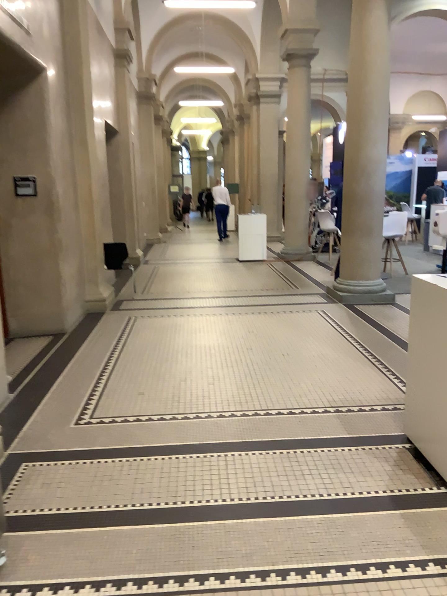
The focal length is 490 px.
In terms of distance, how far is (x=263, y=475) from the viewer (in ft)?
8.51

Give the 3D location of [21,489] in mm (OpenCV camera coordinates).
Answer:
(-1020, 999, 2504)

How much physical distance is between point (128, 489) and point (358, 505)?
1126 millimetres

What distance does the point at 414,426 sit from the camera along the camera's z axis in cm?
281

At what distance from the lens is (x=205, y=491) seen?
2.45m

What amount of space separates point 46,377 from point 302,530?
8.44 feet

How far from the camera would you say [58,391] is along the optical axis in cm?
371

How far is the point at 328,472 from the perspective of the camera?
2604 mm

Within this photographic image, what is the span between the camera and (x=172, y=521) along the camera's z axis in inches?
88.4

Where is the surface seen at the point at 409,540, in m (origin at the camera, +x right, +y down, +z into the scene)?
(0.79, 1.05, 2.10)

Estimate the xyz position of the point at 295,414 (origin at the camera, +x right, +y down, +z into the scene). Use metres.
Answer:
(0.49, 0.82, 3.28)

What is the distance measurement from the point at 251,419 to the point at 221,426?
0.71 feet

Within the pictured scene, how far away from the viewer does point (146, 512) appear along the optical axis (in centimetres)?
231

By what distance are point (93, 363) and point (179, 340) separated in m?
0.93

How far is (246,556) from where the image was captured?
202 centimetres

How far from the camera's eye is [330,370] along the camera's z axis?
402 centimetres

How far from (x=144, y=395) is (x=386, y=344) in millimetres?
2255
